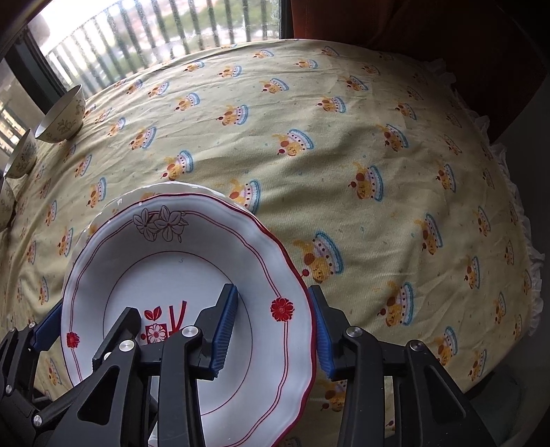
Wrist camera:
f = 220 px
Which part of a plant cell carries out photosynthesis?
The chloroplast
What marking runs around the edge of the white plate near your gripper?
A dark red line runs around the plate's scalloped edge.
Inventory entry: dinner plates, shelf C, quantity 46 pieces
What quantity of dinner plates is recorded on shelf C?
The recorded quantity is 46 pieces.
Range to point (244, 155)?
About 7.8 inches from the camera.
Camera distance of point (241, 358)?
The camera is 4.2 inches from point (241, 358).
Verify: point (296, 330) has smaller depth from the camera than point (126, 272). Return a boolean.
True
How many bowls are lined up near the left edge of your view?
There are three bowls near the left edge.
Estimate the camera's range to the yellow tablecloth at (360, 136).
8.0 inches, roughly.
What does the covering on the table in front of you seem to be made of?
It seems to be made of fabric.
